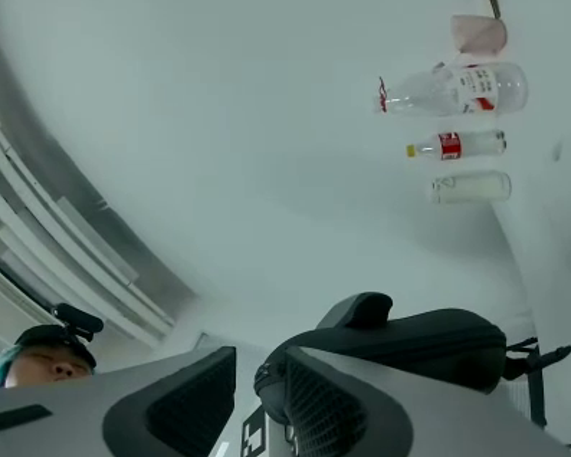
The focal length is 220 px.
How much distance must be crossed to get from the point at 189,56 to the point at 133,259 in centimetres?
182.2

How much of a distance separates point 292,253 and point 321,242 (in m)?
0.168

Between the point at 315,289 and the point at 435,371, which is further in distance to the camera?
the point at 315,289

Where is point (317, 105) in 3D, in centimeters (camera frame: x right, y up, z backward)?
(8.5, 31.5, -52.2)

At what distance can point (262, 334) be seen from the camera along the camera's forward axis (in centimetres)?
140.1

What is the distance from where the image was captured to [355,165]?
60.1 cm

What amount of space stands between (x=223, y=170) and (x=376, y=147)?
51.0 centimetres

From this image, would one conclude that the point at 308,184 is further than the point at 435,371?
Yes

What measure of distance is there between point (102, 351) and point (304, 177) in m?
2.776

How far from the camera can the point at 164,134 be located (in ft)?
2.349

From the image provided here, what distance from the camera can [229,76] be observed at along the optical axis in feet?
1.714

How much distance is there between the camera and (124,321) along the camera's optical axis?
135.4 cm

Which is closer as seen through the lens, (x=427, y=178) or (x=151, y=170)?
(x=427, y=178)

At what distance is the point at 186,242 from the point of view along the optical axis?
122.3 centimetres

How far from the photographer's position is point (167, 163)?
2.677 ft

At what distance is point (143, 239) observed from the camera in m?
1.425

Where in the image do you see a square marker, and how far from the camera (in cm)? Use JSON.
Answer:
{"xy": [258, 441], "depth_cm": 14.2}

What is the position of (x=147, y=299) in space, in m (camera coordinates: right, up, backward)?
(-1.150, -0.593, -1.544)
